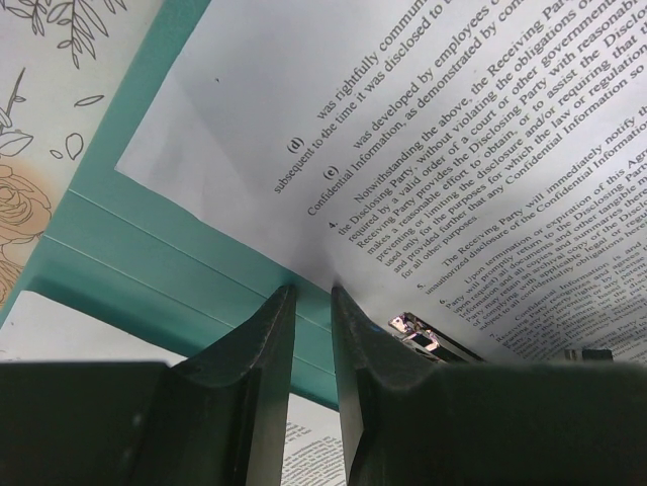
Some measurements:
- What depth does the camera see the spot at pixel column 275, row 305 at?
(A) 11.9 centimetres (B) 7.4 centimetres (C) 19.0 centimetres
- (A) 11.9 centimetres
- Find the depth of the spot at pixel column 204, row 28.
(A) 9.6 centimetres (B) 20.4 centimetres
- (A) 9.6 centimetres
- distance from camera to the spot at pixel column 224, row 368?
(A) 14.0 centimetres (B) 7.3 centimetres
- (B) 7.3 centimetres
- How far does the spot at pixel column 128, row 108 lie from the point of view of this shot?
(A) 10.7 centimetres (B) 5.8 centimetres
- (A) 10.7 centimetres
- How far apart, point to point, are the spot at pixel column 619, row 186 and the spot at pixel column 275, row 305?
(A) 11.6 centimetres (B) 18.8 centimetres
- (A) 11.6 centimetres
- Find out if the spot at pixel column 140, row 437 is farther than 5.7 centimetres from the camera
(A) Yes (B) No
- (B) No
